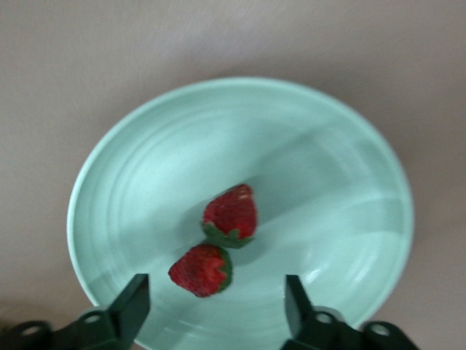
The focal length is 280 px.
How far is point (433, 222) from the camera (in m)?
0.19
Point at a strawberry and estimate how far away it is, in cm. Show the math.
Location: (202, 271)
Opposite edges: (185, 288), (226, 252)
Size in the image = √((226 - 185)² + (288 - 252)²) = 55 px
Real size ≈ 3.4 cm
Depth = focal length · real size / size in the image = 280 · 3.4 / 55 = 17.3 cm
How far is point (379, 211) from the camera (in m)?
0.17
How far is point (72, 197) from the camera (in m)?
0.14
